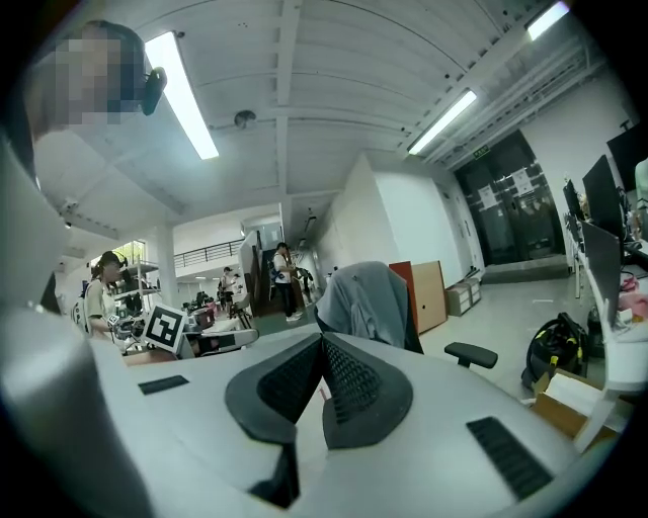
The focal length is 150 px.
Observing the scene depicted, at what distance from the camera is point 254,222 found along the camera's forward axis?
745.2 cm

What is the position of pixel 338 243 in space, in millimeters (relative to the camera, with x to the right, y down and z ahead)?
(436, -392, 4113)

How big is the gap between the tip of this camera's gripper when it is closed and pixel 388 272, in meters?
0.71

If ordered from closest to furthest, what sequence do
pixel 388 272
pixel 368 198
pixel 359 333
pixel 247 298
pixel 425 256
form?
pixel 359 333
pixel 388 272
pixel 425 256
pixel 368 198
pixel 247 298

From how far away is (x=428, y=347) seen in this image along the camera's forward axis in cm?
139.1

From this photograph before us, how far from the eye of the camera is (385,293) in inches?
27.53

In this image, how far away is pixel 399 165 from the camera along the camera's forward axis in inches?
89.85

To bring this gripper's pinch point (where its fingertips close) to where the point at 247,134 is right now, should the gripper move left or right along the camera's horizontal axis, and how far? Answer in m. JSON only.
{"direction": "left", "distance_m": 0.894}

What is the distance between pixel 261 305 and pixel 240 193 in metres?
3.65

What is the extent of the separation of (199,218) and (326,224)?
3384mm

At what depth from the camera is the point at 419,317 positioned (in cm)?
170.4

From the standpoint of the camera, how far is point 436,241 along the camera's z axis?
2183 mm

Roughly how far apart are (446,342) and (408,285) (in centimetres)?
83.3

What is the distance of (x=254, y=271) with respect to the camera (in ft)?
18.26

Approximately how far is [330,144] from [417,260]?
2152mm

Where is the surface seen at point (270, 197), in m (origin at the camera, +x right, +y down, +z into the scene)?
(-0.989, -1.148, 2.726)

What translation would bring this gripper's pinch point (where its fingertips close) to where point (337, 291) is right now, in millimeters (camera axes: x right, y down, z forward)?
(76, 105, 586)

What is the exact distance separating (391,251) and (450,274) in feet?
4.03

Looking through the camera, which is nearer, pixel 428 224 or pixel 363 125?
pixel 363 125

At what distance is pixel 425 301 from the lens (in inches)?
69.11

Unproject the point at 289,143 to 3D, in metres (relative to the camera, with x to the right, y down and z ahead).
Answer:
(-0.458, -1.568, 1.775)

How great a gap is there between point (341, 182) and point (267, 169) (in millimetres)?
1559

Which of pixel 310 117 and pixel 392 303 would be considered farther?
pixel 310 117

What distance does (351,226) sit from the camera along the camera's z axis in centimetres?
317.6

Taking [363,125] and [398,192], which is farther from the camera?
[398,192]

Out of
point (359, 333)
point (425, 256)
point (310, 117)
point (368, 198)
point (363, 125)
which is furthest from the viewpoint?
point (368, 198)

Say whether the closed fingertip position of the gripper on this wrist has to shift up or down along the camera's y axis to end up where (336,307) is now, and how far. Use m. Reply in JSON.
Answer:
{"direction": "down", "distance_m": 0.171}
